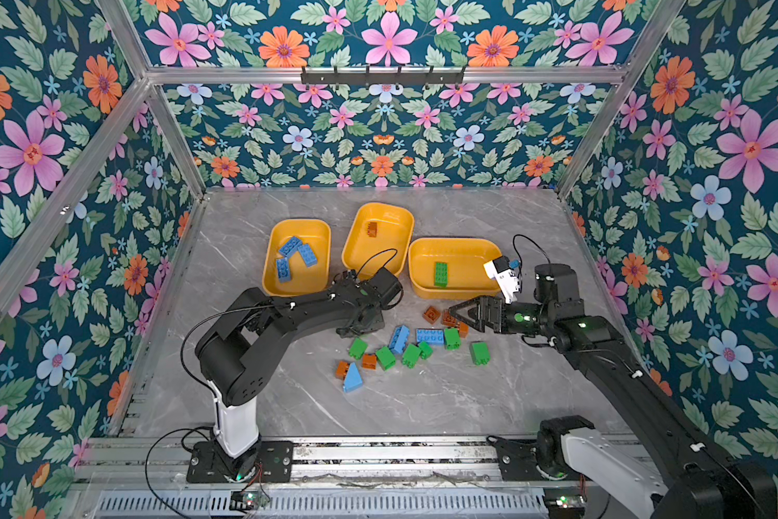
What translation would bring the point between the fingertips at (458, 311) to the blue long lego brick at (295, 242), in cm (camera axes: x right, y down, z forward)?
-38.4, -12.7, 28.4
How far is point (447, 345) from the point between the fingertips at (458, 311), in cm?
14.8
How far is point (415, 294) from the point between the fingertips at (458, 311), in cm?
20.1
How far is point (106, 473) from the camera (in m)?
0.740
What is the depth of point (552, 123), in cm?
107.8
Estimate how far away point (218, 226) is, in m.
1.139
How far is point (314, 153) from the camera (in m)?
1.157
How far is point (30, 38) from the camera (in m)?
0.647
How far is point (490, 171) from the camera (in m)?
1.212
